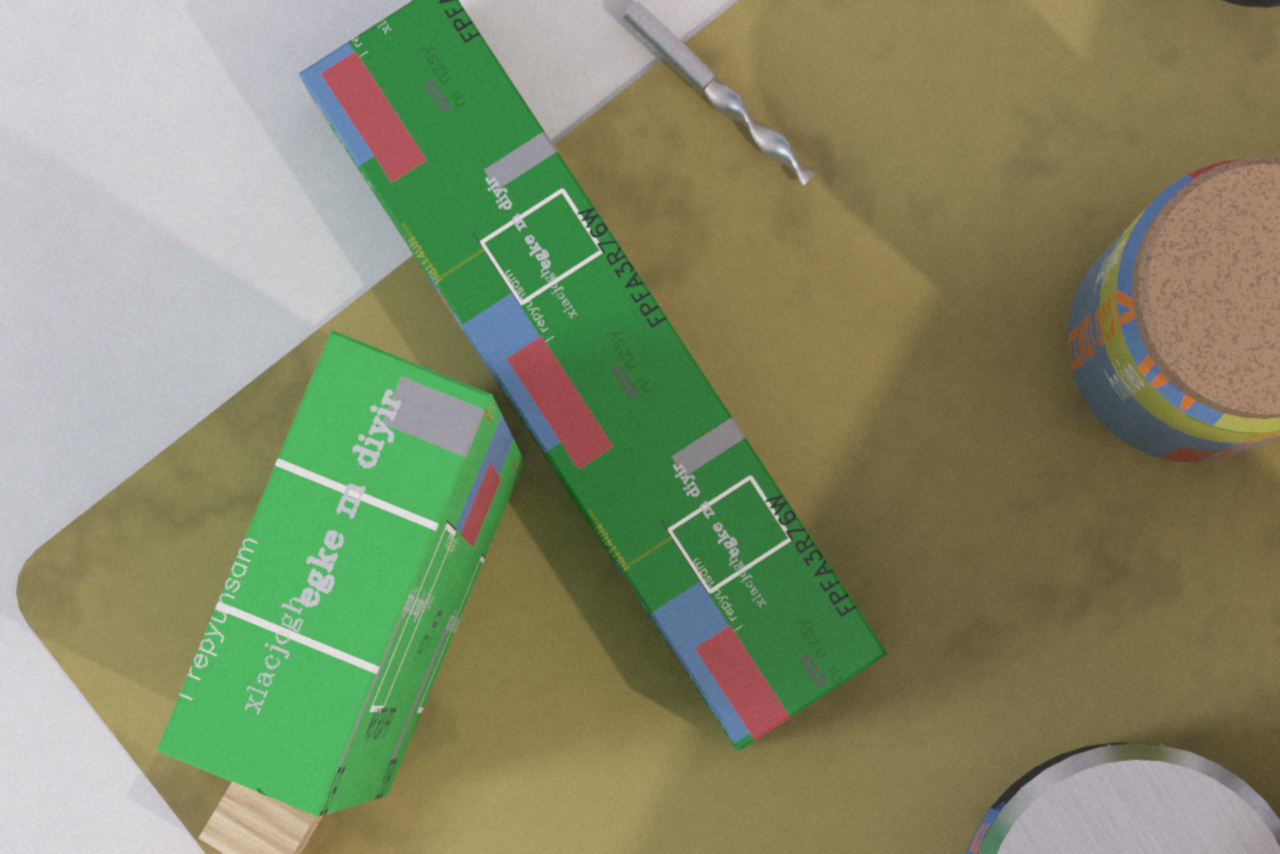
- Range to the cube @ (257,824)? Use cm. Digits only.
= 85.7
- What depth does the camera see the box @ (347,583) at? Use cm. Digits only.
= 69.8
- Estimate the true distance between the spot at pixel (27,464) and the cube @ (257,824). Use cm. Digits only.
= 11.4
- From this vantage point, how far off is the spot at pixel (1136,206)? Use cm. Digits only.
= 89.3
- How far away does the spot at pixel (663,606) sit from the point where this was shot? Use cm. Digits only.
= 84.7
- How far is the spot at pixel (1172,593) from where the picture was taken? Use cm. Digits only.
= 88.4
- What depth would a depth sensor at the camera report for the spot at pixel (380,110)? Use cm. Digits only.
= 85.8
